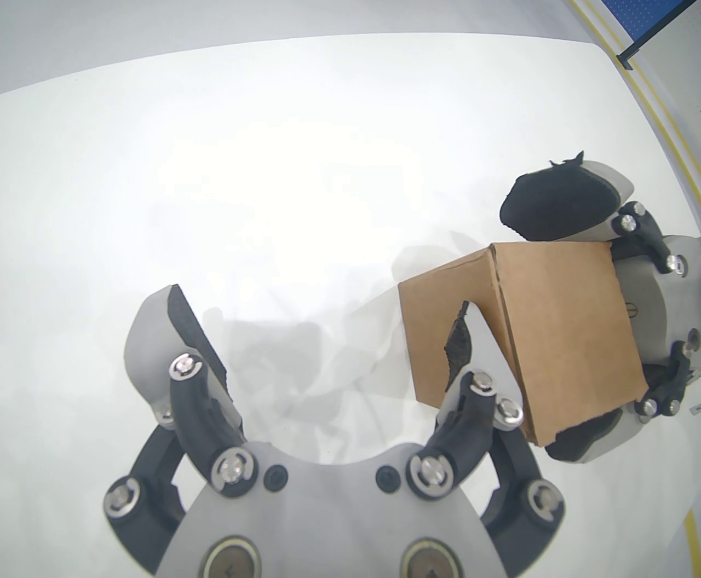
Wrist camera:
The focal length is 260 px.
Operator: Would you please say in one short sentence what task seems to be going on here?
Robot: Two robot grippers seem to be handling a cardboard box over a white table.
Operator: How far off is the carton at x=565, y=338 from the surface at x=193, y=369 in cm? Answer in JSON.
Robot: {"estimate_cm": 14.3}
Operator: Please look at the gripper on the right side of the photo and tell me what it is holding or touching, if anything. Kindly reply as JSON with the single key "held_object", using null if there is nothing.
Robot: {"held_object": "brown cardboard box"}
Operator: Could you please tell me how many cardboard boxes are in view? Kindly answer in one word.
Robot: One
